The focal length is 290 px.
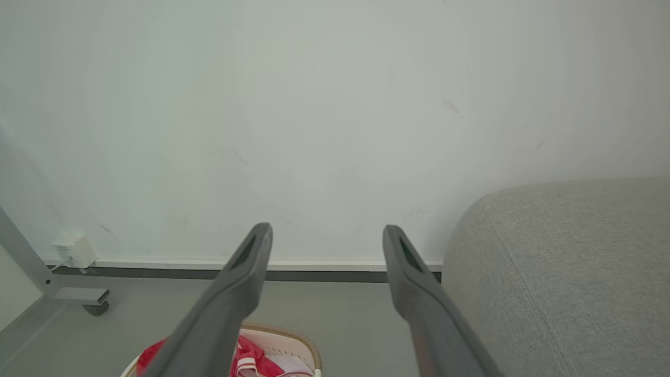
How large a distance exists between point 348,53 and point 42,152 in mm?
810

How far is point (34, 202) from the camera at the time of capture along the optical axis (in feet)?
2.52

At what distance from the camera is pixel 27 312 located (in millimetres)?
652

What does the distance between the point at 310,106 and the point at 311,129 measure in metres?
0.04

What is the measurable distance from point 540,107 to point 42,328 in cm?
130.2

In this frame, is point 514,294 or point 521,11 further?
point 521,11

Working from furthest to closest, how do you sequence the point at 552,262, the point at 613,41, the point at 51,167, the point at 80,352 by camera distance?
1. the point at 51,167
2. the point at 80,352
3. the point at 613,41
4. the point at 552,262

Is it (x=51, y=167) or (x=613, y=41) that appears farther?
(x=51, y=167)

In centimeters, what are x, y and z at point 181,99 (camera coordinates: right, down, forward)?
(-31.3, -17.9, 57.3)

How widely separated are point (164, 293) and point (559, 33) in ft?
3.47

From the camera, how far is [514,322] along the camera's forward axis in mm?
261

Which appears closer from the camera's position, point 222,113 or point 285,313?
point 222,113

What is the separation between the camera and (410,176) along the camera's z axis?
22.94 inches

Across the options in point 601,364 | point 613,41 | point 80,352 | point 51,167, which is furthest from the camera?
point 51,167

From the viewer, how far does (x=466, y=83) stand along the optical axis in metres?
0.49

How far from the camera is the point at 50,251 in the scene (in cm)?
86.2

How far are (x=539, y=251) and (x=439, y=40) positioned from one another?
1.162ft

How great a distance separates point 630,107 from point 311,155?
0.57 meters

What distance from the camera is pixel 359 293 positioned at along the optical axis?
0.70 m

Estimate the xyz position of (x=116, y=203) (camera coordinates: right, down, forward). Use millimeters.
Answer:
(-589, 40, 727)

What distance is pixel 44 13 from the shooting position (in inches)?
20.64

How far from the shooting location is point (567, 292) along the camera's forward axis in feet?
0.81

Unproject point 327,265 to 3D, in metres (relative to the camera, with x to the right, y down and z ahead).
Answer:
(-0.023, 0.198, 0.711)
